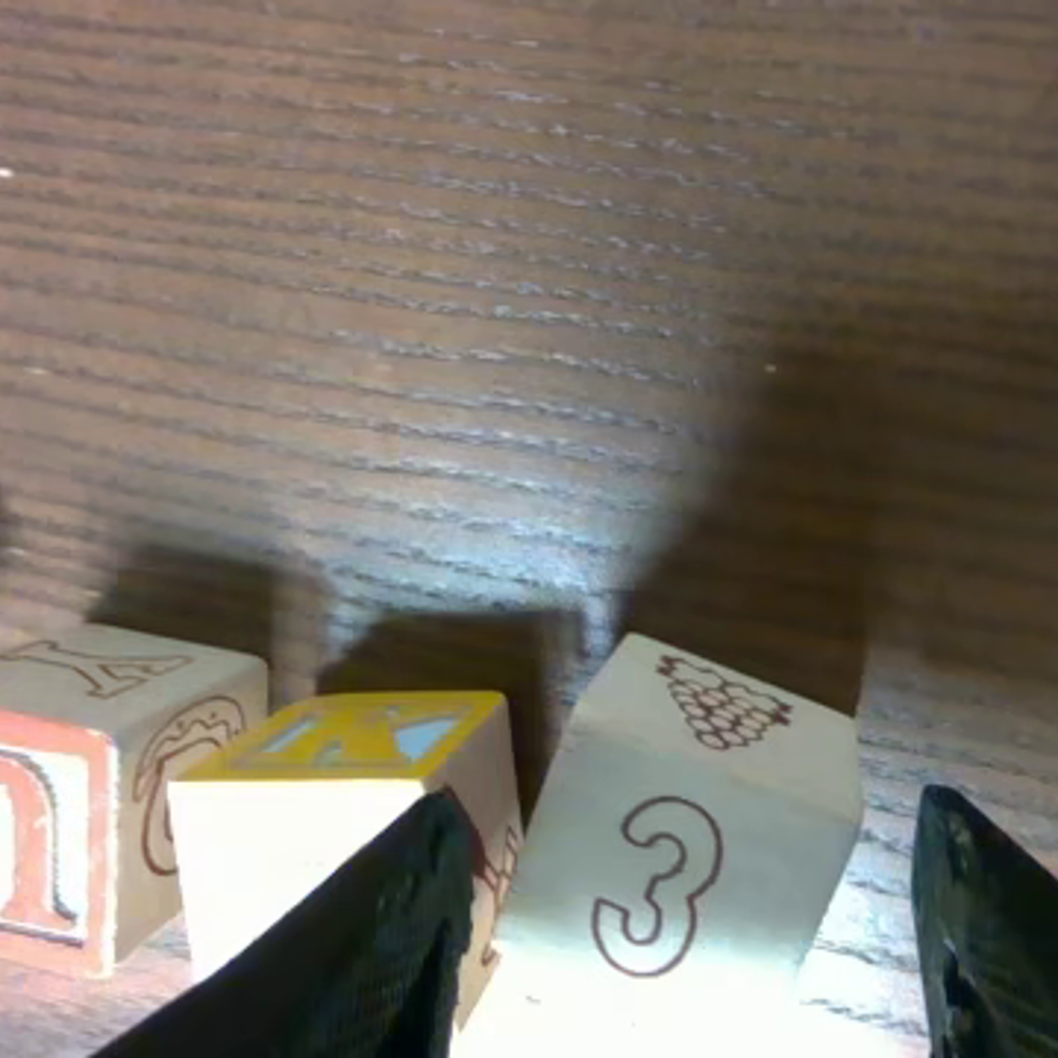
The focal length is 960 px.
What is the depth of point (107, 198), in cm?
12.5
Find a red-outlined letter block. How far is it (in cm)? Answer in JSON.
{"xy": [45, 736], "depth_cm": 10.3}
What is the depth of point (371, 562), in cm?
12.6
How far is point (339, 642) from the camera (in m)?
0.128
